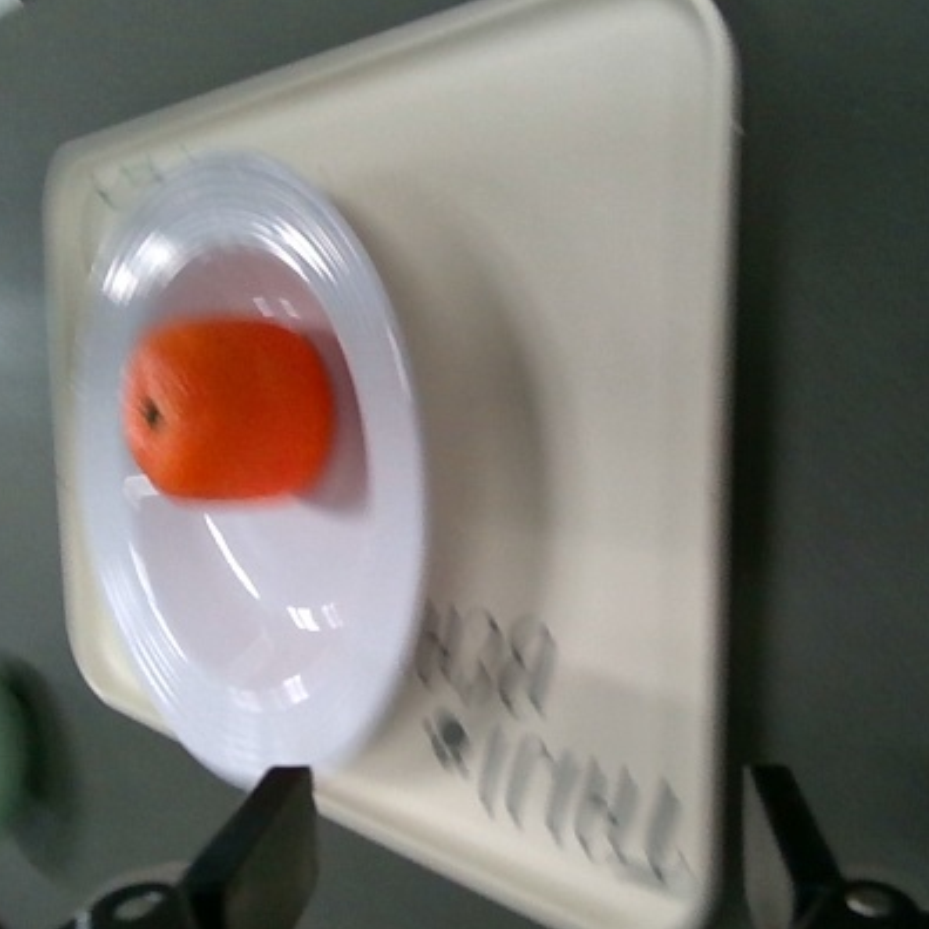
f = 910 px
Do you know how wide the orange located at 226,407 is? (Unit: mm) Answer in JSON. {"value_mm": 67}
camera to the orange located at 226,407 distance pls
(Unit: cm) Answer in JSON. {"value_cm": 28.3}
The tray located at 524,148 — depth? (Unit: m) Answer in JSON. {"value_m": 0.258}
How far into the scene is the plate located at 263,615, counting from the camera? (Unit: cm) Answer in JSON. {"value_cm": 36.8}
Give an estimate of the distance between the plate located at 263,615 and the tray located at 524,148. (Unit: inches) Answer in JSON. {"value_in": 8.5}
